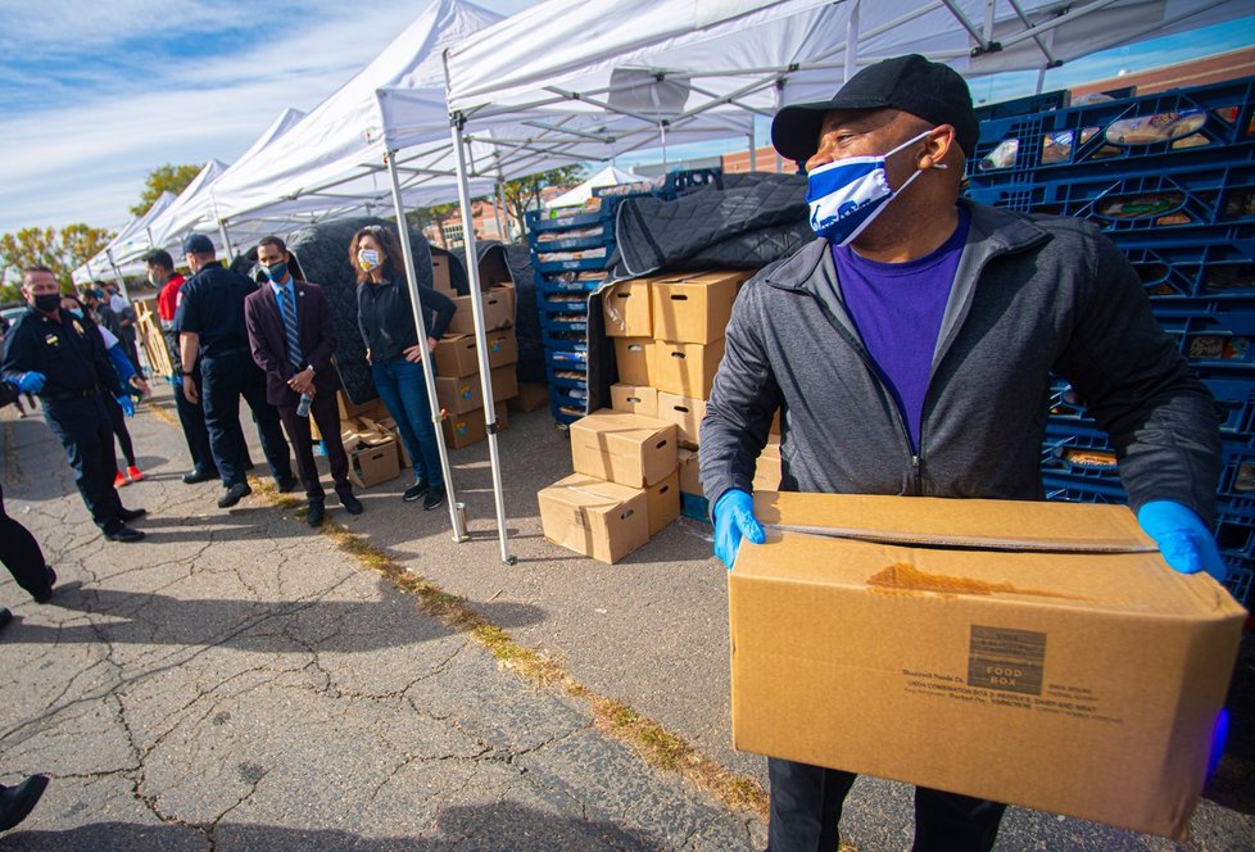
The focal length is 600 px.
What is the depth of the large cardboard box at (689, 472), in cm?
413.7
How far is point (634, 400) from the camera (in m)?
4.43
